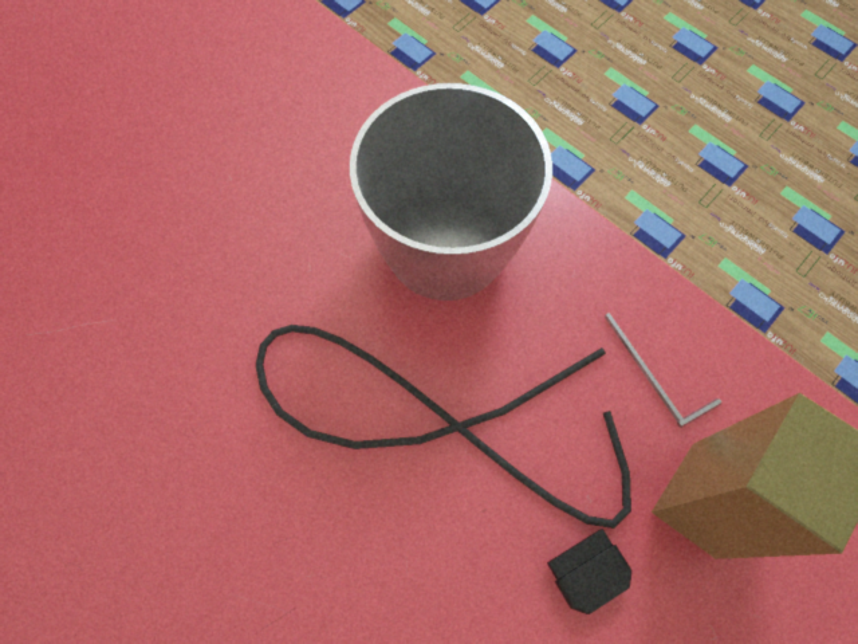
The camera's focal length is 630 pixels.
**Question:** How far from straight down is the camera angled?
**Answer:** 21 deg

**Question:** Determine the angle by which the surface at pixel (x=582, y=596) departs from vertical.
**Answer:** 88 deg

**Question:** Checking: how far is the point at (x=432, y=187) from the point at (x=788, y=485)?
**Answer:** 25.1 centimetres

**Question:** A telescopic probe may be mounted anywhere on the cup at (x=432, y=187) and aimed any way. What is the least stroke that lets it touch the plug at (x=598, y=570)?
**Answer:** 14.2 centimetres

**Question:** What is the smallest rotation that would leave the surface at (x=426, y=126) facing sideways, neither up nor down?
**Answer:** 7 deg

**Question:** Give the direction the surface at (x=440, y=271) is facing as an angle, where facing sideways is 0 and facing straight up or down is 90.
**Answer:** 6 deg

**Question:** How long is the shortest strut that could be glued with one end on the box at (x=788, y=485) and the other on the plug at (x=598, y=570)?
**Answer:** 2.7 centimetres

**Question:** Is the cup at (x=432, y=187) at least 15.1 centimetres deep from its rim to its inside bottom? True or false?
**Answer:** false

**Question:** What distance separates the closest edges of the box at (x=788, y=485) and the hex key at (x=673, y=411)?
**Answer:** 1.0 centimetres

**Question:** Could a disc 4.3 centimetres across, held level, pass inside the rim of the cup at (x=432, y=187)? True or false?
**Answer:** true

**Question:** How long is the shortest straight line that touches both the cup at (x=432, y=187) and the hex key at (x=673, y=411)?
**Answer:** 6.5 centimetres

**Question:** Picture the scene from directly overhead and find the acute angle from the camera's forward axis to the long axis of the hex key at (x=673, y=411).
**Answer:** 29 deg

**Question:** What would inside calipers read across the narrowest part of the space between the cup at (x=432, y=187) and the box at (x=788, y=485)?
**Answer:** 13.1 centimetres

